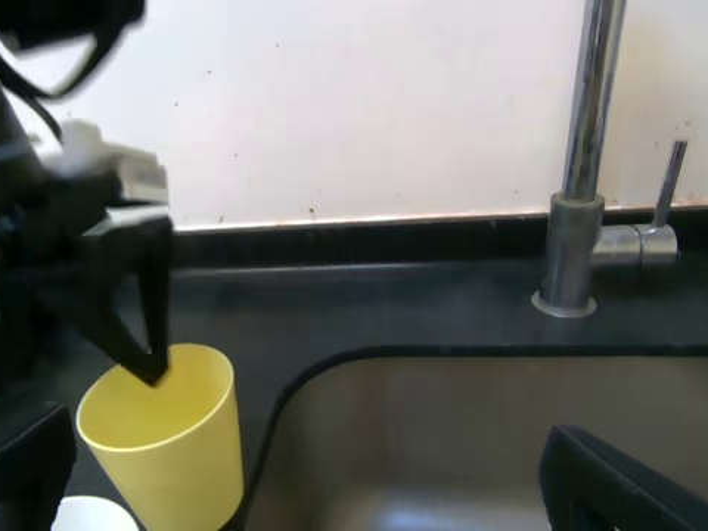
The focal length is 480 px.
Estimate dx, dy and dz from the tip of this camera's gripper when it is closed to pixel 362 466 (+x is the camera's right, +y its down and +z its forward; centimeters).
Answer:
(1.4, 10.3, 23.6)

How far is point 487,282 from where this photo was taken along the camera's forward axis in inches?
17.48

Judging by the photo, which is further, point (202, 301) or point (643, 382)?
point (202, 301)

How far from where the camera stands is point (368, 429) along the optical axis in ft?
1.127

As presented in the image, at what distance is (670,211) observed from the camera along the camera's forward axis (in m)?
0.476

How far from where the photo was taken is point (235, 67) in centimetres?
45.7

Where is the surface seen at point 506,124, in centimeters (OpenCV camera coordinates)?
(14.2, -13.2, 47.0)

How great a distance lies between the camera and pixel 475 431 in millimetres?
341

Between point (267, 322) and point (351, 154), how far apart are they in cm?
19.1

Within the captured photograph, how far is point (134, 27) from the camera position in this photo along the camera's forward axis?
0.442 metres

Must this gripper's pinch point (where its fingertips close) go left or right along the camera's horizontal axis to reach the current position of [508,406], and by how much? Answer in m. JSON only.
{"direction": "right", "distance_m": 0.113}

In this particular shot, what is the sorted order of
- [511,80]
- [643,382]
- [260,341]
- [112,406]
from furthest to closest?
[511,80] → [260,341] → [643,382] → [112,406]

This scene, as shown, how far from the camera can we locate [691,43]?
436 millimetres

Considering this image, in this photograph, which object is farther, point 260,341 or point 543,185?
point 543,185

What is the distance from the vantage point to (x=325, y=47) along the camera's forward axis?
0.447 metres

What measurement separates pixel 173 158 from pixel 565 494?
1.614 feet

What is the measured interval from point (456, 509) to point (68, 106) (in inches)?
20.35

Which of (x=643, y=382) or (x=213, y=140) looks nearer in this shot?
(x=643, y=382)

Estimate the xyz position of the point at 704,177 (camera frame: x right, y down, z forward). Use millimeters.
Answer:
(326, -82, 484)

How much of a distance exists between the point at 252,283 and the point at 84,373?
17.3 cm

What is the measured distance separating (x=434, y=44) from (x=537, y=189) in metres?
0.171

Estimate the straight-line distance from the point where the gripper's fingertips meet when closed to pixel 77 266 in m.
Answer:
0.128

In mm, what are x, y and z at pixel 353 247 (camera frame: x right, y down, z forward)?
(-2, -19, 501)

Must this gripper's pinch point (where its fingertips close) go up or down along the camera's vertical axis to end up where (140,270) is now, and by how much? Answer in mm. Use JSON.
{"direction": "up", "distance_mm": 33}

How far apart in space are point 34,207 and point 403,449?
0.902 feet

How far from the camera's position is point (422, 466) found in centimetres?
34.4

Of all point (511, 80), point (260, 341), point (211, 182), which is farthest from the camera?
point (211, 182)
